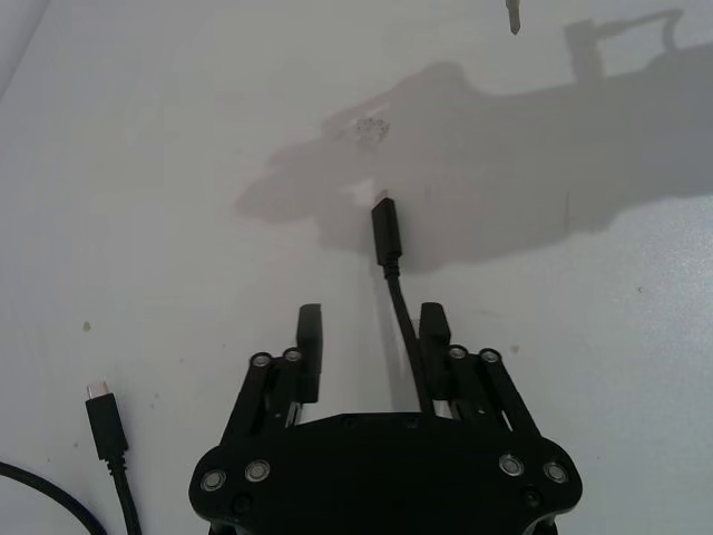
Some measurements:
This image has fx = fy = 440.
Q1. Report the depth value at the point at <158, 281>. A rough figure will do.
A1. 22 cm

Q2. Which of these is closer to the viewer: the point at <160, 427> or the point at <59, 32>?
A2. The point at <160, 427>

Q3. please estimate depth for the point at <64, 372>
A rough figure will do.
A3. 22 cm

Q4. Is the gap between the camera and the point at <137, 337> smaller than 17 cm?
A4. No

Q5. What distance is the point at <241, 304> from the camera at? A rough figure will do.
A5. 21 cm

